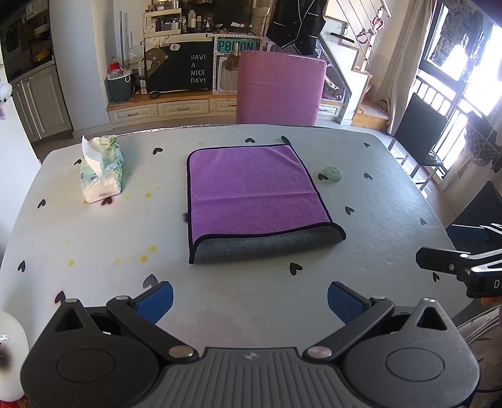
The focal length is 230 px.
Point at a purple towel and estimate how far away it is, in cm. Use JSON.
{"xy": [250, 196], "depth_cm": 49.6}
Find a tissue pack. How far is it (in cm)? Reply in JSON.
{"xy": [103, 162], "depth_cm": 43.9}
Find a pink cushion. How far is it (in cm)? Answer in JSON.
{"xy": [279, 88], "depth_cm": 167.8}
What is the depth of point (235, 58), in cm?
158.3
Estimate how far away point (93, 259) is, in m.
0.370
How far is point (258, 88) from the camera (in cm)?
163.5
